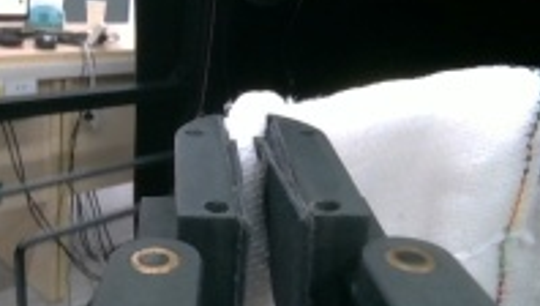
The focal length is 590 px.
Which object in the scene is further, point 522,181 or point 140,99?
point 140,99

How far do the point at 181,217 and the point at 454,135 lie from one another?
0.264 feet

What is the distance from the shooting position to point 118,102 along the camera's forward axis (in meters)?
1.236

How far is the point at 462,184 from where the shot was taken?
14.0cm

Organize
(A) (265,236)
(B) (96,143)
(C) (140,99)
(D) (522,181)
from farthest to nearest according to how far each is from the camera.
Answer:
1. (B) (96,143)
2. (C) (140,99)
3. (D) (522,181)
4. (A) (265,236)

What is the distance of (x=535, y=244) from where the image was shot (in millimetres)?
160

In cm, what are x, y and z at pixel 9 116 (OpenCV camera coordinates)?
(-48.9, -6.9, 105.4)

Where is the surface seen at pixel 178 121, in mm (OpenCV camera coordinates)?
(-224, -76, 1418)

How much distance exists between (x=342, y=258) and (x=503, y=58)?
113.8 centimetres

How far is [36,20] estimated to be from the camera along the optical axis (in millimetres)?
1822

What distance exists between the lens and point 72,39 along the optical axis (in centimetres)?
164.7

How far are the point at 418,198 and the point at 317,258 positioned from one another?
0.200 ft

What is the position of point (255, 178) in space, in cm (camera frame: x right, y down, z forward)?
(-0.3, 0.4, 10.2)

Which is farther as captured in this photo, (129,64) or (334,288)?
(129,64)

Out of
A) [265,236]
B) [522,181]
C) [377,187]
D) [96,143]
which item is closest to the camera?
[265,236]

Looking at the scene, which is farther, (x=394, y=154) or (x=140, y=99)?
(x=140, y=99)

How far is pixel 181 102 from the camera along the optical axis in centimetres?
141.1

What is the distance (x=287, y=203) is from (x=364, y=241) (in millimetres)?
12

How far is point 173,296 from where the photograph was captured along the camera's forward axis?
65 millimetres

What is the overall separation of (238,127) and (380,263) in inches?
1.75

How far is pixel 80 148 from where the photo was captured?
1580 mm

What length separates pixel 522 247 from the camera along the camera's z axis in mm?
159

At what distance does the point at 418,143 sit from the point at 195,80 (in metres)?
1.282
